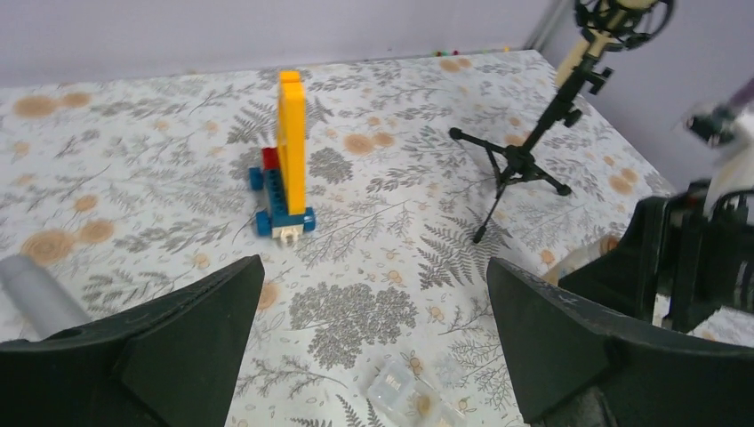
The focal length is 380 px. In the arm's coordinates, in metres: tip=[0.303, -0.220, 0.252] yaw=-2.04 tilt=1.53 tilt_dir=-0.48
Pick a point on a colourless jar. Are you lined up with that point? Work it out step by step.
Colourless jar: at (412, 397)
Spot straight below the gripper: (314, 400)
Offset right in the image ≈ 0.090 m
Offset up in the image ≈ 0.008 m
Image right, in the arm's axes = (cos(yaw), sin(yaw)) = (cos(-2.04), sin(-2.04)) = (-0.452, -0.892)
Image up, in the arm's axes = (-sin(yaw), cos(yaw)) = (0.892, -0.452)
Move = offset right * image right + offset up * image up = 0.090 * (-0.452, -0.892) + 0.008 * (0.892, -0.452) = (-0.034, -0.084) m
New position = tip + move = (0.303, -0.220) + (-0.034, -0.084) = (0.269, -0.304) m
Distance to move = sqrt((-0.034)^2 + (-0.084)^2) = 0.091 m
Lined up (within 0.02 m)? 0.091 >= 0.02, so no
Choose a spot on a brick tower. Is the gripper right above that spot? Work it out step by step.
Brick tower: at (288, 151)
Spot straight below the gripper: (314, 400)
Offset right in the image ≈ -0.052 m
Offset up in the image ≈ 0.173 m
Image right, in the arm's axes = (cos(yaw), sin(yaw)) = (cos(-2.04), sin(-2.04)) = (-0.452, -0.892)
Image up, in the arm's axes = (-sin(yaw), cos(yaw)) = (0.892, -0.452)
Move = offset right * image right + offset up * image up = -0.052 * (-0.452, -0.892) + 0.173 * (0.892, -0.452) = (0.178, -0.032) m
New position = tip + move = (0.303, -0.220) + (0.178, -0.032) = (0.481, -0.252) m
Distance to move = sqrt(0.178^2 + (-0.032)^2) = 0.181 m
Lined up (within 0.02 m)? 0.181 >= 0.02, so no
